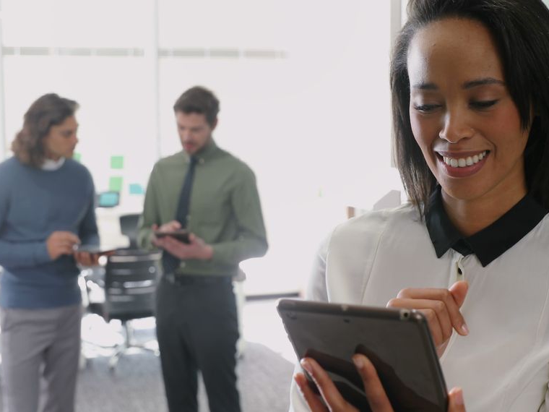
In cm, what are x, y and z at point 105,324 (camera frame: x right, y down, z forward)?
(-150, 105, 749)

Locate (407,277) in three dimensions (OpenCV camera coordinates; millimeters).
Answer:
(211, 115, 1357)

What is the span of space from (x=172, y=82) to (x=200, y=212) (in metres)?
5.34

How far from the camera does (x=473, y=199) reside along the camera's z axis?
1.31m

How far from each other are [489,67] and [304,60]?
8072mm

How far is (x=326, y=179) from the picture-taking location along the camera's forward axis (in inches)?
352

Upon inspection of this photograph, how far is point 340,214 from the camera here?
24.2ft

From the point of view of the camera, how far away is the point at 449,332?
1.09 meters

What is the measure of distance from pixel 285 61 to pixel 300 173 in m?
1.23

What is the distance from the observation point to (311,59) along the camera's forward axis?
9.16 m

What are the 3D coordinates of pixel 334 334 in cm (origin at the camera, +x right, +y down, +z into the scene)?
(7, 16, 104)

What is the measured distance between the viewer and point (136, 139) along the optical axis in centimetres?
860

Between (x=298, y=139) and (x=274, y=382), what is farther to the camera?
(x=298, y=139)

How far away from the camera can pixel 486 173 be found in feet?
4.03

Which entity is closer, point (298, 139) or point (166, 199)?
point (166, 199)

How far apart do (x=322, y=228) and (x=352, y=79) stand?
5.95 metres

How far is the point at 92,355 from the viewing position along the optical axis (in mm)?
6461

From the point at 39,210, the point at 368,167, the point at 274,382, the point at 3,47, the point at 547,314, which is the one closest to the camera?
the point at 547,314

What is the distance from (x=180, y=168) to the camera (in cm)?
372

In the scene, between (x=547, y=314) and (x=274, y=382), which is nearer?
(x=547, y=314)

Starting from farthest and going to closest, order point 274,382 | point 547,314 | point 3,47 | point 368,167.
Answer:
point 3,47 > point 274,382 > point 368,167 > point 547,314

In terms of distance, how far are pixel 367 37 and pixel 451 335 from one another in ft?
5.01

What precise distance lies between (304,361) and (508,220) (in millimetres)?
405
